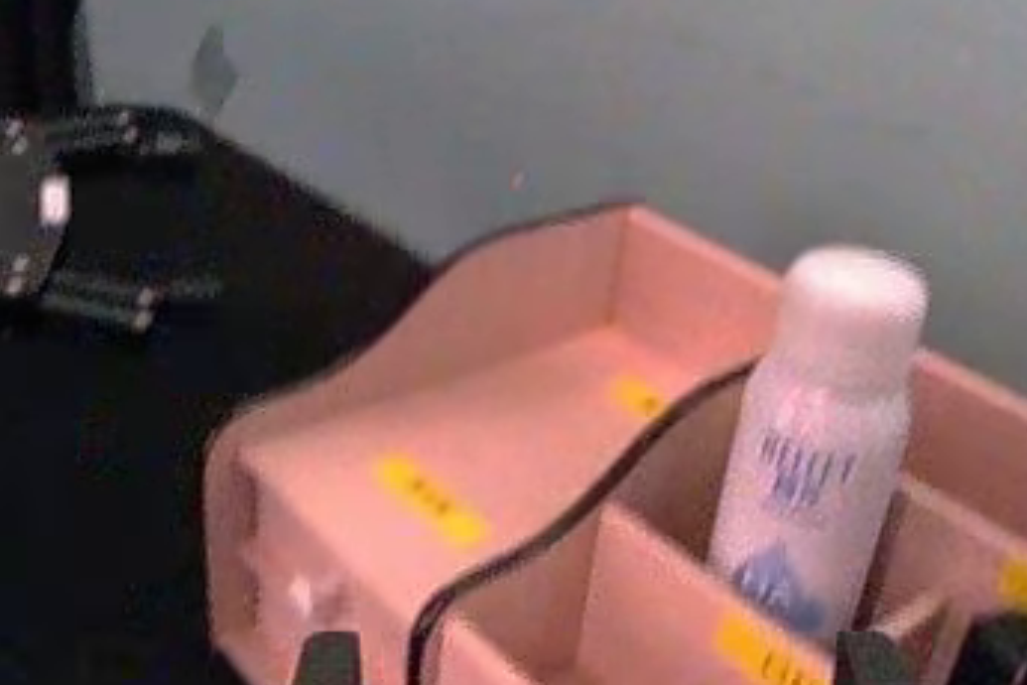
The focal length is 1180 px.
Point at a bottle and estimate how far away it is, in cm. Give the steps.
Location: (820, 448)
Endpoints: (740, 422), (900, 459)
Size in the image = √((900 − 740)² + (459 − 422)²) = 164 px
True size ≈ 4.1 cm
Depth = focal length × true size ÷ size in the image = 1180 × 4.1 ÷ 164 = 29.5 cm
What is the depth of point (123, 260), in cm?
68.3
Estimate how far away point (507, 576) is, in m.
0.324
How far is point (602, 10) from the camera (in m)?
0.577
